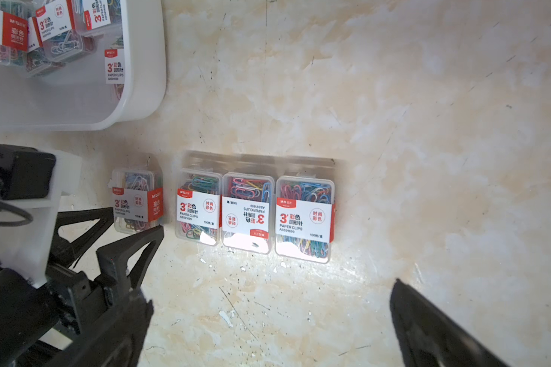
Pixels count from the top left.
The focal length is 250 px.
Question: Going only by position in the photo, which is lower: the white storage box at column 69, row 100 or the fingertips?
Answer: the fingertips

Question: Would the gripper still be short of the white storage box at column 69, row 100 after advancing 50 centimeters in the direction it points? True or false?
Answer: false

